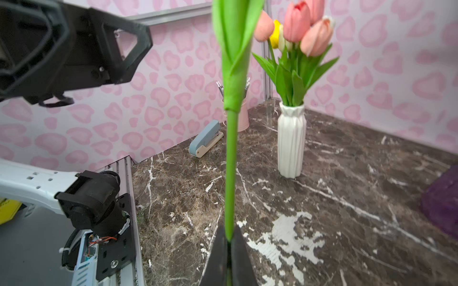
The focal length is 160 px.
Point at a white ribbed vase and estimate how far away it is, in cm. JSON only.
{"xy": [291, 119], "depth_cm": 32.8}
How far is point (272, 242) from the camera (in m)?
0.31
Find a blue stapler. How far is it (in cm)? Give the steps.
Pixel: (210, 135)
Endpoints: (190, 153), (220, 125)
Span in the image = sqrt((220 - 190)**2 + (153 - 125)**2) = 41 px
Physical span ~ 14.6 cm
Depth = focal length * physical span / span in the image = 160 * 14.6 / 41 = 57.0 cm
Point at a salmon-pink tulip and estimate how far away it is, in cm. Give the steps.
Pixel: (296, 26)
Endpoints: (284, 21), (310, 21)
Span in the image = 310 - 284 = 26 px
Physical span ~ 3.5 cm
Depth = focal length * physical span / span in the image = 160 * 3.5 / 26 = 21.5 cm
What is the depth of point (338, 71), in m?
0.56
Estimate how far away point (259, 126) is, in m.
0.63
